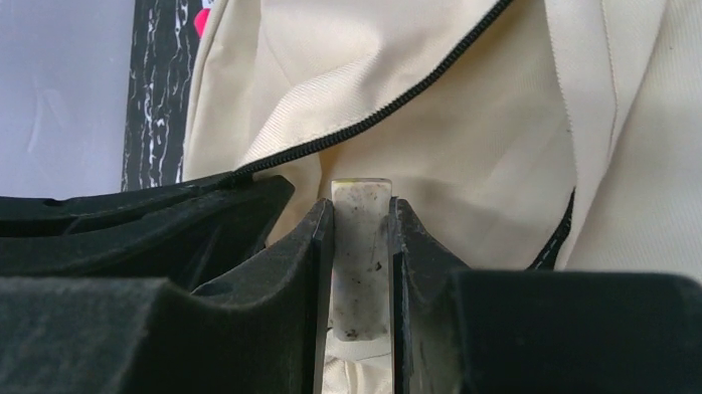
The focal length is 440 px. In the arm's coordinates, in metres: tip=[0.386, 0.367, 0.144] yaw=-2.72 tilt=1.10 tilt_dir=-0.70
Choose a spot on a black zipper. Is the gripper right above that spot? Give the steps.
Black zipper: pixel (237, 177)
Where the gripper would land: (362, 208)
Offset right in the picture ≈ -0.052 m
Offset up in the picture ≈ 0.011 m
Picture right, in the arm's axes = (cos(yaw), sin(yaw)) = (cos(-2.72), sin(-2.72)) = (-0.912, -0.409)
Picture up, in the arm's axes = (-sin(yaw), cos(yaw)) = (0.409, -0.912)
Move = offset right · picture right + offset up · picture up = -0.052 · (-0.912, -0.409) + 0.011 · (0.409, -0.912) = (0.052, 0.011) m
Goal = tip + move = (0.386, 0.367) + (0.052, 0.011) = (0.438, 0.378) m
Distance to move = √(0.052² + 0.011²) = 0.053 m
Lined up (within 0.02 m)? 0.053 ≥ 0.02, so no
